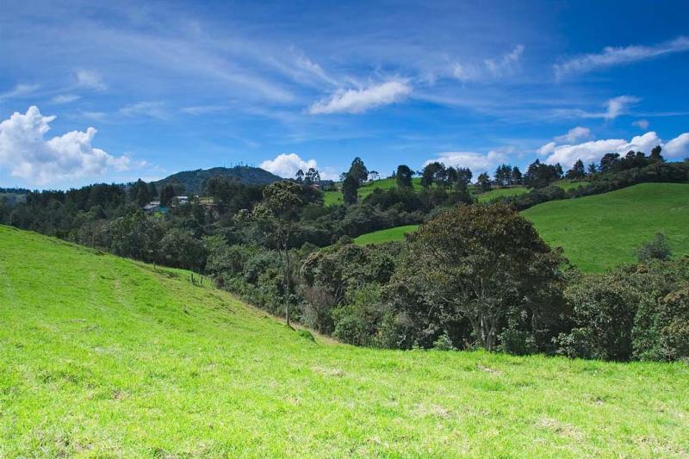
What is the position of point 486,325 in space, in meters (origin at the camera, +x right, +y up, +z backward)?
(7.99, -5.39, -23.64)

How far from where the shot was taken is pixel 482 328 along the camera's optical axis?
2373 cm

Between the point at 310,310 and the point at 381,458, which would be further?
the point at 310,310

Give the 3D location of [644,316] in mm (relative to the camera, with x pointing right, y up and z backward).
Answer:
(18891, -5475, -26375)

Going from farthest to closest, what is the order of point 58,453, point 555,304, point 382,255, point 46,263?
point 382,255
point 46,263
point 555,304
point 58,453

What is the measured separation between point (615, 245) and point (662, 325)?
1843 inches

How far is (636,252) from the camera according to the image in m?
59.3

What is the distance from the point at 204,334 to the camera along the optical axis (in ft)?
75.0

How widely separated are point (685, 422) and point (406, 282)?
72.7ft

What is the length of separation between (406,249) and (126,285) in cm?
2340

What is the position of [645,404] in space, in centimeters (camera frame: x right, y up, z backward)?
(735, -427, -1023)

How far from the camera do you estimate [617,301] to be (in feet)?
86.9

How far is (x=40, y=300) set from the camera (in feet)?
78.2

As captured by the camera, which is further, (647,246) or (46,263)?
(647,246)

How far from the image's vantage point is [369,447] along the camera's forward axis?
23.6 ft

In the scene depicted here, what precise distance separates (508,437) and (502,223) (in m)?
15.1

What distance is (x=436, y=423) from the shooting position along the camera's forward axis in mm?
8422

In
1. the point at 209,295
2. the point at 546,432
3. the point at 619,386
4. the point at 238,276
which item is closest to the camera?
the point at 546,432

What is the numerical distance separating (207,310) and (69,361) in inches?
1007

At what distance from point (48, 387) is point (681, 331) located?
957 inches

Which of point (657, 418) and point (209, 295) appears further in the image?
point (209, 295)

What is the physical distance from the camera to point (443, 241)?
2297 centimetres

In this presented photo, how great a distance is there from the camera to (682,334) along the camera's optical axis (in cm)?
2023
